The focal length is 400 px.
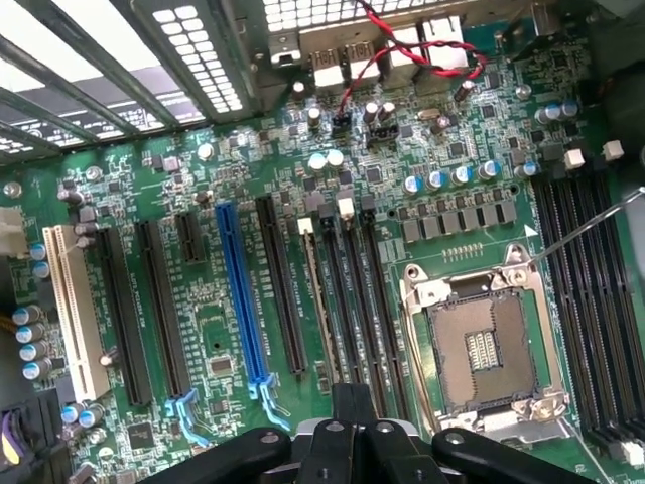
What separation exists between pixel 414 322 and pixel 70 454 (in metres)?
0.191

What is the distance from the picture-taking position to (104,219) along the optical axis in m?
0.205

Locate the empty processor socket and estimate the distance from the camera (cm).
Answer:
(483, 354), 20.9 cm

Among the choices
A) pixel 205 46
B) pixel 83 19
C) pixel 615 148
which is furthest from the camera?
pixel 615 148

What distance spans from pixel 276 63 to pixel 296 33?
0.015m

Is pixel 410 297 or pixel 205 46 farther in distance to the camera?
pixel 410 297

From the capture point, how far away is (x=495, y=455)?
0.085 metres

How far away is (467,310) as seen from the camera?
8.17 inches

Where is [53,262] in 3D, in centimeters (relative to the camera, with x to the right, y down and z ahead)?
(-12.9, 0.8, 18.9)

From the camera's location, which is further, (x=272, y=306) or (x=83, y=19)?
(x=272, y=306)

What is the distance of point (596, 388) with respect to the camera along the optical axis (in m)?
0.208

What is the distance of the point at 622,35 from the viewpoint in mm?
192

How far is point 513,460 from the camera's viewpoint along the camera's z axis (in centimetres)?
8.3

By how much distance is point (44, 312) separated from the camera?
0.660ft

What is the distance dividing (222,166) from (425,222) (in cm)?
10.9

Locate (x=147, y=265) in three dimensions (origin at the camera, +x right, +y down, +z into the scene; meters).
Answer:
(-0.087, 0.010, 0.197)

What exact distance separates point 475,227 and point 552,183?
0.050m

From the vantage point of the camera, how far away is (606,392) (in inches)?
8.17
